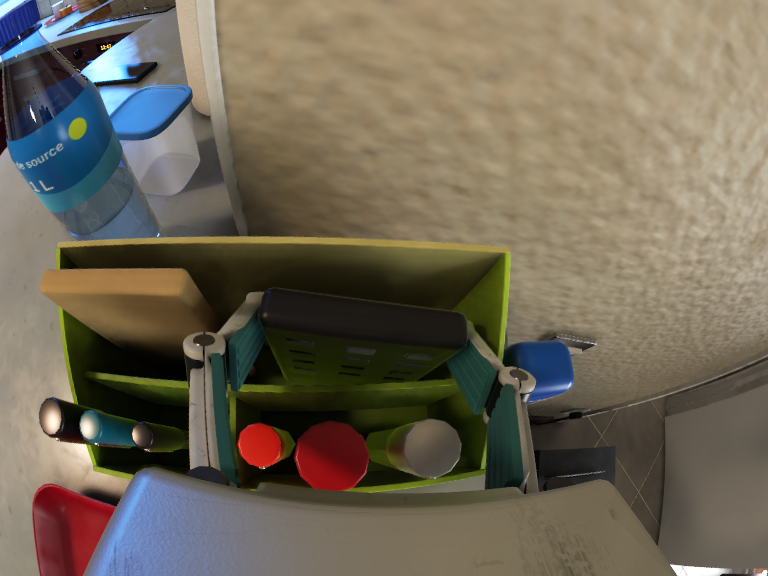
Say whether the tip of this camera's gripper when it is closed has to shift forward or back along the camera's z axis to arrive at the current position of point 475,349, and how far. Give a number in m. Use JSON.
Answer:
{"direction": "back", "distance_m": 0.019}

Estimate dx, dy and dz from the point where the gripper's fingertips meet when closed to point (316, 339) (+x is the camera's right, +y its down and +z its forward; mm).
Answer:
(-19, -2, -20)

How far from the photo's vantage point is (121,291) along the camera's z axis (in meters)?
0.104

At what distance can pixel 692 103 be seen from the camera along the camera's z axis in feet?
0.371

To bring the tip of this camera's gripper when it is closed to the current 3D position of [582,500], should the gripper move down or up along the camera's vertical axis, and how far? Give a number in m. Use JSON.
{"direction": "down", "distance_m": 0.016}

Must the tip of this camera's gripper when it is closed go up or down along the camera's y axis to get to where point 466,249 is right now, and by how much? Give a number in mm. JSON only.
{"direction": "up", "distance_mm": 45}

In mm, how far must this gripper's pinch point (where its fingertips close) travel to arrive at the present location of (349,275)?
33

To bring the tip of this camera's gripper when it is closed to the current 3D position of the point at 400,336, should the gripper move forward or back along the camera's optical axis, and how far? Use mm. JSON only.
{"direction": "back", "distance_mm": 23}

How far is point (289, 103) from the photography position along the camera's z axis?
17.4cm

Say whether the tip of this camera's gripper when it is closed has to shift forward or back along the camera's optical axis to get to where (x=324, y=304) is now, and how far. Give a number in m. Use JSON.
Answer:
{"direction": "back", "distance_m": 0.025}

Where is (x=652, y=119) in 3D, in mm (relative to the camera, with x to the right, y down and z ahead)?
(162, -102, 135)

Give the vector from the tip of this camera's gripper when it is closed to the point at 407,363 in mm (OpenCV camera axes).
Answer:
(25, 16, 9)

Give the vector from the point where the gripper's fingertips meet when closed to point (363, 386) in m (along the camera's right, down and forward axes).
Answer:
(0.001, 0.027, 0.000)

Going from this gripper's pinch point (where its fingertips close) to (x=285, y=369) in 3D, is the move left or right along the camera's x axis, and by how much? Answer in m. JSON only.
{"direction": "left", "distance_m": 0.055}

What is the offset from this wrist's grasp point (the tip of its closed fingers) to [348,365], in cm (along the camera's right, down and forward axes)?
(-0.9, 2.0, 2.1)

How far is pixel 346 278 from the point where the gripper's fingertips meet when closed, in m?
0.033

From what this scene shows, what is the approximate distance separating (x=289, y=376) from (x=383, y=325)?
0.126 m

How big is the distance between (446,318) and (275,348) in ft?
0.300

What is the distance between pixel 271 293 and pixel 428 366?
9.6 centimetres

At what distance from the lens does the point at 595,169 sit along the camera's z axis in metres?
0.181
